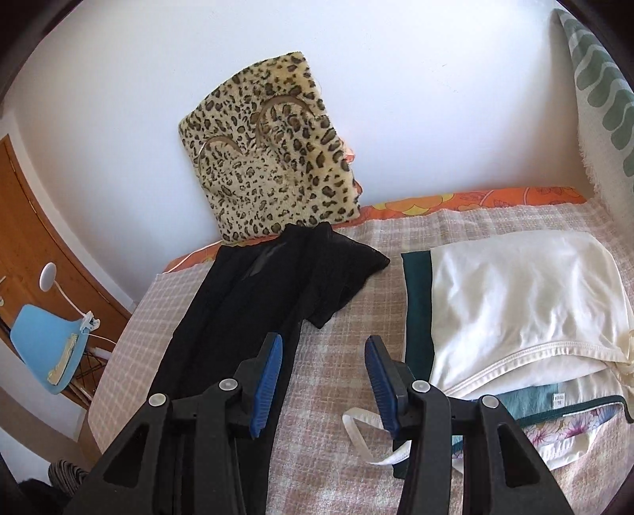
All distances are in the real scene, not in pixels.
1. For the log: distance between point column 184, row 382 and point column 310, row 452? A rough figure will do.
227 millimetres.
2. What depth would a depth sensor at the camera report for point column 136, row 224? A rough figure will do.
798 millimetres.
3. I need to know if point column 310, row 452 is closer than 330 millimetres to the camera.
Yes.
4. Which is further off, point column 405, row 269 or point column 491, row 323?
Point column 405, row 269.
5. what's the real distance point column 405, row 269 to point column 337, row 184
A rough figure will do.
233 millimetres.
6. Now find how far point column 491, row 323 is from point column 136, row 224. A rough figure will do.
1134 millimetres.
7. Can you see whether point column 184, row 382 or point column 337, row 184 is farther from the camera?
Point column 337, row 184.
